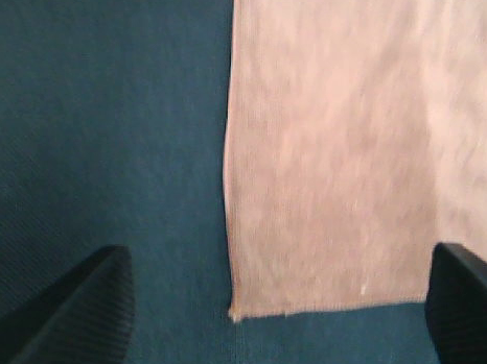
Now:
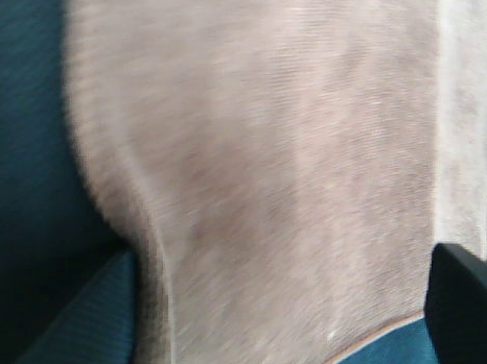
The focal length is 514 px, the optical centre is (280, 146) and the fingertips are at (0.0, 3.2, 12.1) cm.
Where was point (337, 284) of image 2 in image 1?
[366, 261]
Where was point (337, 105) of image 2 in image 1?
[358, 163]
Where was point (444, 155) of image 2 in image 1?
[448, 202]
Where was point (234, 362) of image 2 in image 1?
[297, 273]
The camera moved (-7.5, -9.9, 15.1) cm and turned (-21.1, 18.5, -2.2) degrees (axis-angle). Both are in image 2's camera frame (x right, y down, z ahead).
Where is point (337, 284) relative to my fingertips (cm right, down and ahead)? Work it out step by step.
In image 1: (366, 261)
Lens distortion: small
Corrected for the turn = (366, 261) rotated by (21.1, -18.5, 2.2) degrees = (196, 68)
Shift in y = 68 - 284 = -216 px
Pixels from centre = 68 - 146 = -78 px
Depth = (focal length * move down - pixels from centre * move ahead) / shift = (514 * (-9.9) - (-78) * 15.1) / (-216) = (-5088.6 - (-1177.8)) / (-216) = -3910.8 / (-216) = 18.1 cm
Right of the camera = (x - centre x) * depth / focal length = (337 - 280) * 18.1 / 514 = 2.0 cm
Down from the camera = (y - centre y) * depth / focal length = (284 - 146) * 18.1 / 514 = 4.9 cm
Offset = (right, down, depth) - fingertips = (2.0, 4.9, 18.1) - (0.0, 3.2, 12.1) = (2.0, 1.7, 6.0) cm
If I closed now, would that point be between the fingertips? no
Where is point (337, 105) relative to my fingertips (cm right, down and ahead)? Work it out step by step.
In image 1: (358, 163)
Lens distortion: small
Corrected for the turn = (358, 163) rotated by (21.1, -18.5, 2.2) degrees = (191, -35)
Shift in x = 191 - 337 = -146 px
Pixels from centre = 191 - 280 = -89 px
Depth = (focal length * move right - pixels from centre * move ahead) / shift = (514 * (-7.5) - (-89) * 15.1) / (-146) = (-3855 - (-1343.9)) / (-146) = -2511.1 / (-146) = 17.2 cm
Right of the camera = (x - centre x) * depth / focal length = (337 - 280) * 17.2 / 514 = 1.9 cm
Down from the camera = (y - centre y) * depth / focal length = (105 - 146) * 17.2 / 514 = -1.4 cm
Offset = (right, down, depth) - fingertips = (1.9, -1.4, 17.2) - (0.0, 3.2, 12.1) = (1.9, -4.6, 5.1) cm
If I closed now, would that point be between the fingertips? no
